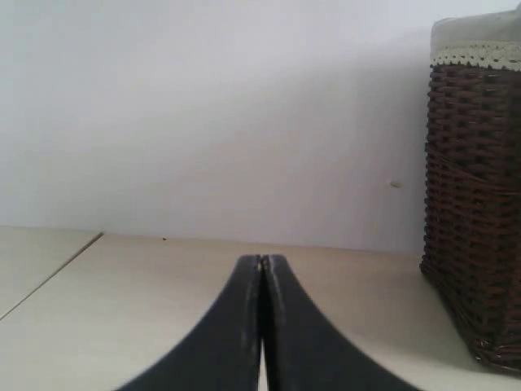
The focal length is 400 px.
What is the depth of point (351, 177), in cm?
63.3
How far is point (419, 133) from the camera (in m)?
0.60
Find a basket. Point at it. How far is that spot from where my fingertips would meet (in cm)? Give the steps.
Where the fingertips would meet: pixel (264, 284), depth: about 12.0 cm
Basket: pixel (470, 262), depth: about 43.8 cm
Forward = object depth - fingertip depth = 43.8 - 12.0 = 31.8 cm
Right of the fingertips: about 22.8 cm
Down from the fingertips: about 6.0 cm
Total distance = sqrt(forward^2 + right^2 + down^2) = sqrt(31.8^2 + 22.8^2 + 6.0^2) = 39.6 cm
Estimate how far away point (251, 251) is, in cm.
67.2
